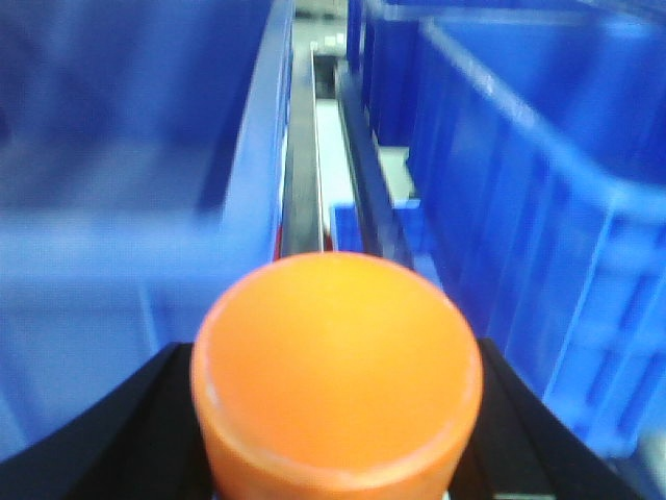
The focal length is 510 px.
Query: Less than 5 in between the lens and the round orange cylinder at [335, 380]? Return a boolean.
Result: True
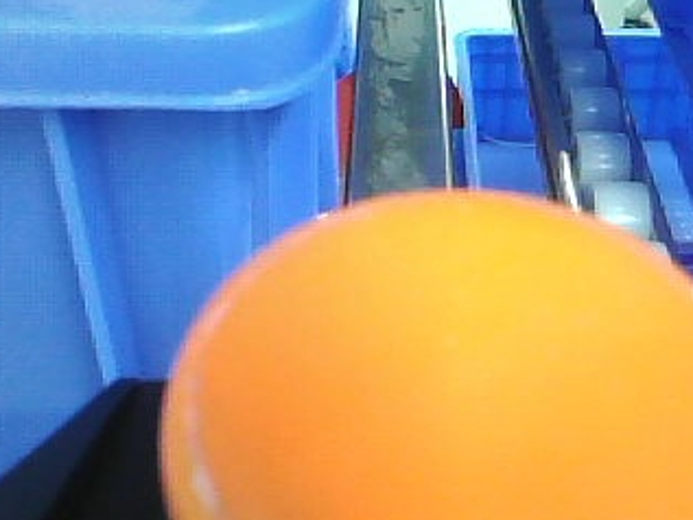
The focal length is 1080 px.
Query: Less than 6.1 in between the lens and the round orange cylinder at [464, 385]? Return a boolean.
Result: True
